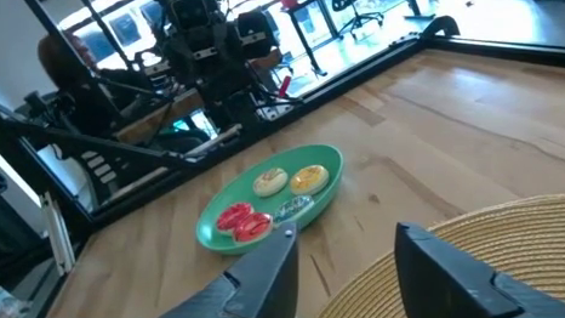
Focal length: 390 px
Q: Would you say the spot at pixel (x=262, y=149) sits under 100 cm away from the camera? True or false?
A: True
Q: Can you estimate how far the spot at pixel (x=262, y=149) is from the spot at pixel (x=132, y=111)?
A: 130.9 cm
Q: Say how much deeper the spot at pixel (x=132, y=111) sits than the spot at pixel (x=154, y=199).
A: 108.2 cm
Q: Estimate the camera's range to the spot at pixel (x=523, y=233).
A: 26.9 cm
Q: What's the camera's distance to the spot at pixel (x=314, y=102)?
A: 75.6 cm
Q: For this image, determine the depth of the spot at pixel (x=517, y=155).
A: 34.7 cm
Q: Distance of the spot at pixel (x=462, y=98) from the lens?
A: 49.9 cm
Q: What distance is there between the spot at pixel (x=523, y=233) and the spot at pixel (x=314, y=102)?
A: 52.6 cm
